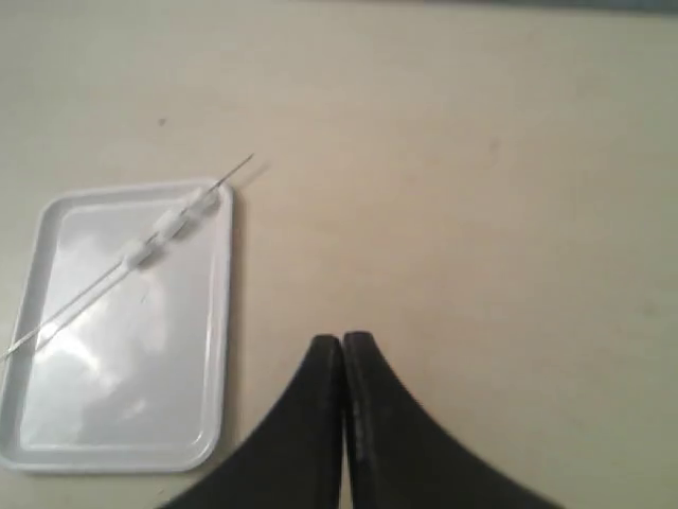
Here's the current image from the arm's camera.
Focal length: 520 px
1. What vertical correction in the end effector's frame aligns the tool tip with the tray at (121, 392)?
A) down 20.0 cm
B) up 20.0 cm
A)
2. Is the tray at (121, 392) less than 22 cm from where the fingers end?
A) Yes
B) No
B)
